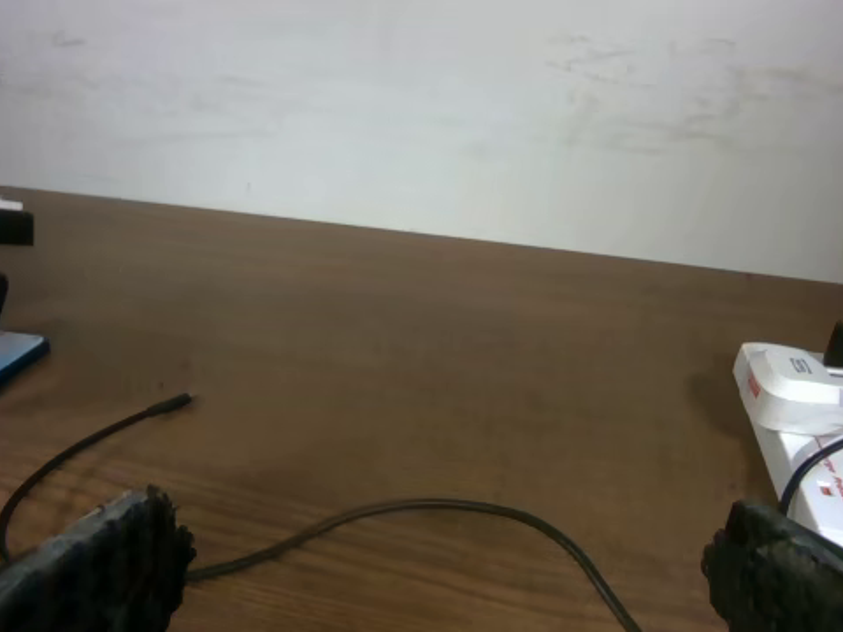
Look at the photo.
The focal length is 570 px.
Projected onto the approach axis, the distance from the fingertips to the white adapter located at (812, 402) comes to 20.1 centimetres.
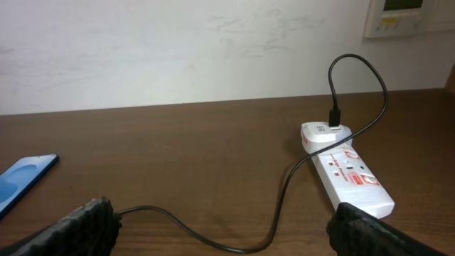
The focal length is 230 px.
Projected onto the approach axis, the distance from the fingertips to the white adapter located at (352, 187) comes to 16.1 centimetres.
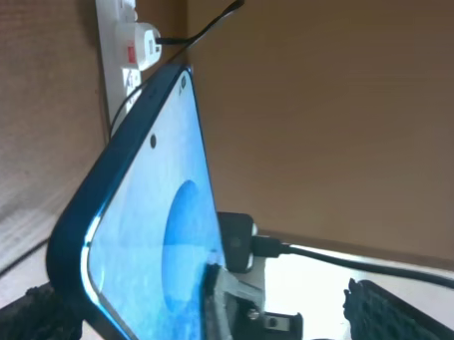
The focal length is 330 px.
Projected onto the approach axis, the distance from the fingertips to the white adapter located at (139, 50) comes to 30.9 centimetres.
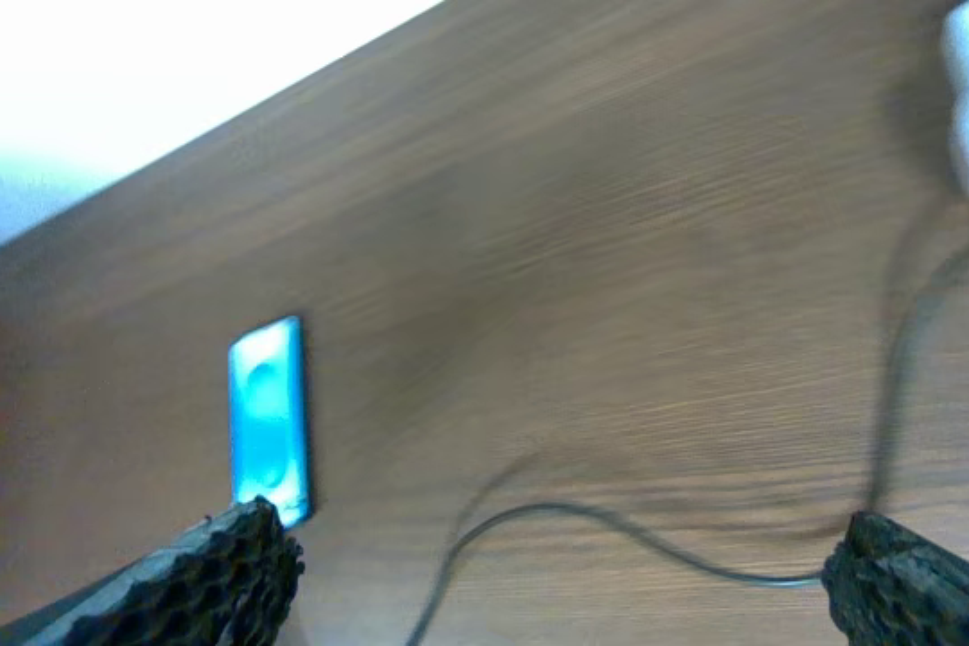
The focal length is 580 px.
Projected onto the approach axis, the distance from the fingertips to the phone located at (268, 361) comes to 34.0 centimetres.
